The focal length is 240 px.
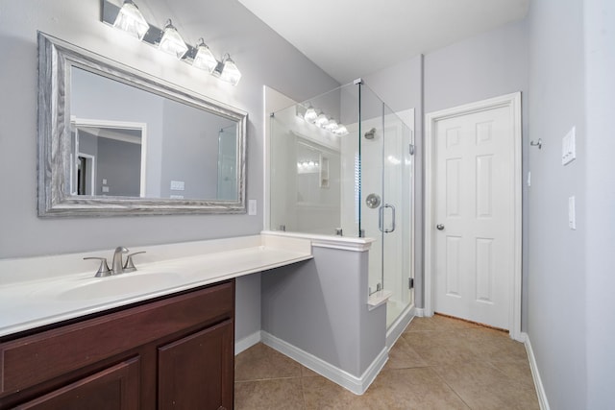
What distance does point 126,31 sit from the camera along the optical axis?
4.14ft

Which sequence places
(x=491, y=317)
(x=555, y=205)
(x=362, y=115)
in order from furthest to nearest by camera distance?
(x=491, y=317), (x=362, y=115), (x=555, y=205)

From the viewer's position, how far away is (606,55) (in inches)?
28.5

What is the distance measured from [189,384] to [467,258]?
8.14 feet

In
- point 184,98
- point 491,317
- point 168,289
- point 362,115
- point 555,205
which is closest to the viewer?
point 168,289

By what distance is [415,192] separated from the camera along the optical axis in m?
2.54

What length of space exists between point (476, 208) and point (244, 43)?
2.53 m

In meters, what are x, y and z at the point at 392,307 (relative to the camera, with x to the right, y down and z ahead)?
(0.77, 0.93, 2.18)

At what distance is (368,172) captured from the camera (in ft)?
6.46

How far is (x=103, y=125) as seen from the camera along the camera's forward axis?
49.0 inches

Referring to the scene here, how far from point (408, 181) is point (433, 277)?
1033 millimetres

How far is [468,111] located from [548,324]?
1.87 metres

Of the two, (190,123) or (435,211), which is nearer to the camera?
(190,123)

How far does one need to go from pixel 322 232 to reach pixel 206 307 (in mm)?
1142

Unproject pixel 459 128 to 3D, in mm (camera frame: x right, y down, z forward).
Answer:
(1516, -765, 2393)

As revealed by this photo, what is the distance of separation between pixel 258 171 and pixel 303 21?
1344 mm

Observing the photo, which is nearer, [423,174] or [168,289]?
[168,289]

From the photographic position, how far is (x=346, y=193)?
2.10m

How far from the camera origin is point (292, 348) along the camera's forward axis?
1.80 m

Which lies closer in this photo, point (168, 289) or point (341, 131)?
point (168, 289)

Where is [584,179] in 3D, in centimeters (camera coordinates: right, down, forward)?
(90, -8, 78)

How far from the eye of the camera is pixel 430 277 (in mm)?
2477

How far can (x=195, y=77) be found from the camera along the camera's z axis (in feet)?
5.23
